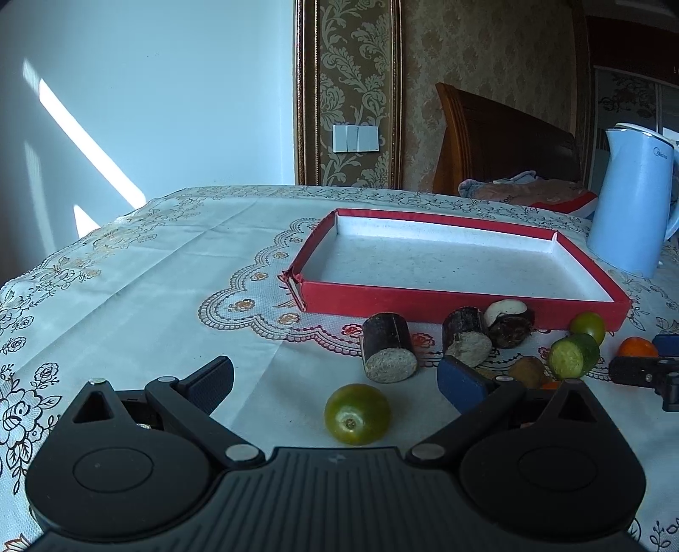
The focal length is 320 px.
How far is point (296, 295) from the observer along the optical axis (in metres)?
0.25

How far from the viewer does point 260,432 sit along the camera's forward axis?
0.16 m

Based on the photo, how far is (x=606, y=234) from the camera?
367 mm

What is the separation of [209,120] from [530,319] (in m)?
0.91

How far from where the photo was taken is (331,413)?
0.15 metres

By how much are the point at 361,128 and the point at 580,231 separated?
736 millimetres

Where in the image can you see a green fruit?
(357, 419)

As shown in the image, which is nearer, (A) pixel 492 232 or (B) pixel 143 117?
(A) pixel 492 232

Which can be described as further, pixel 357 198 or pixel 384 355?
pixel 357 198

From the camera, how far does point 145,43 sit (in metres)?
0.58

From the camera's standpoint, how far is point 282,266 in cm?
33.9

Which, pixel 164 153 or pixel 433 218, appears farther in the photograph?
pixel 164 153

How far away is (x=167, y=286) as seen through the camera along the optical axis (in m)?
0.30

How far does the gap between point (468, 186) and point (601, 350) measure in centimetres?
106.3

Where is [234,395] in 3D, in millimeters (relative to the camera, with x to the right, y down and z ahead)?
(-63, 70, 181)

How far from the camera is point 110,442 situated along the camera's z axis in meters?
0.05

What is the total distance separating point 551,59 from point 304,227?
243.5 centimetres

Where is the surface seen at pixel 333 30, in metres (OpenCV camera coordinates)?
(-0.008, -0.781, 0.757)
